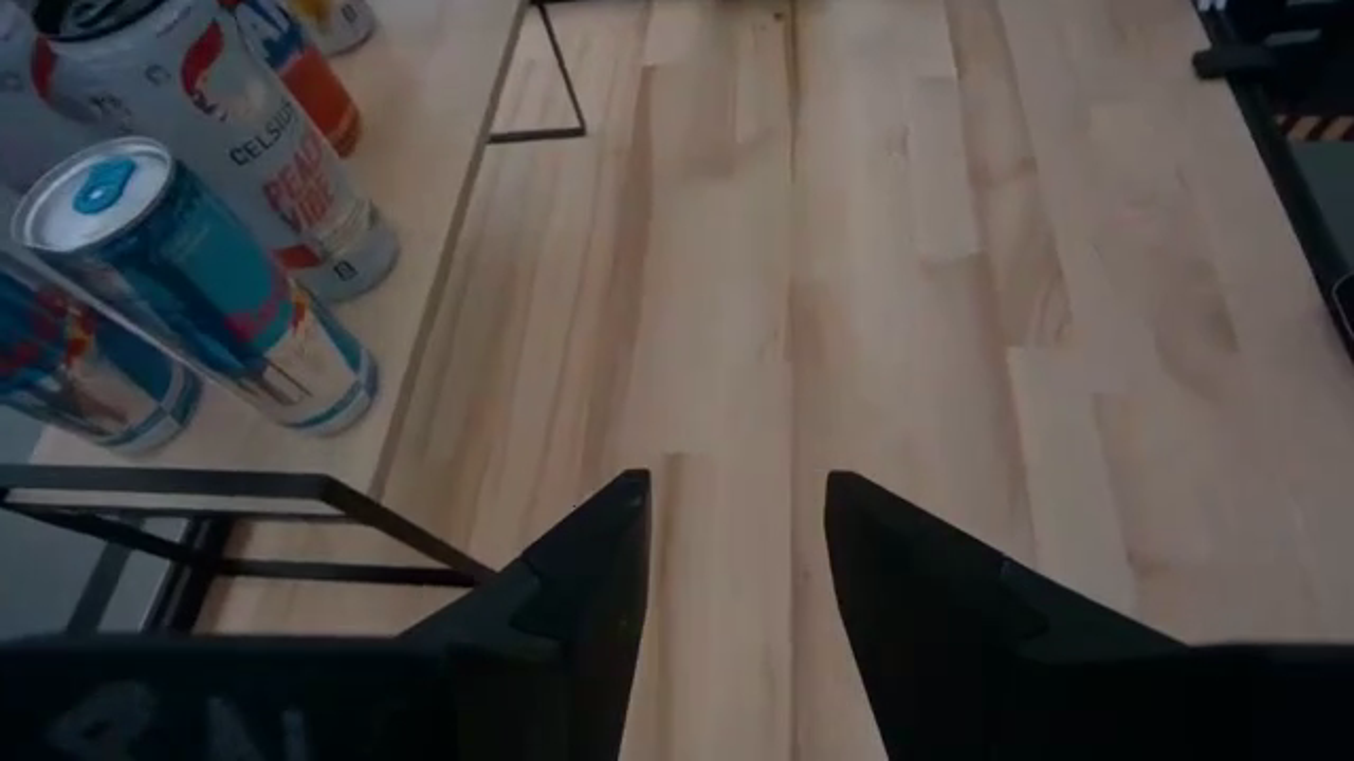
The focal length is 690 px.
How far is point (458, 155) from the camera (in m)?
0.404
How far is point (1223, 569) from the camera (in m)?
0.368
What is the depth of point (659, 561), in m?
0.419
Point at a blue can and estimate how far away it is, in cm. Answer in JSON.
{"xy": [119, 220], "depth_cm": 21.2}
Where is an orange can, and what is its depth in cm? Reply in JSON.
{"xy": [276, 32], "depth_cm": 35.7}
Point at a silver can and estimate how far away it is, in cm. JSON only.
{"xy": [157, 51], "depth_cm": 23.8}
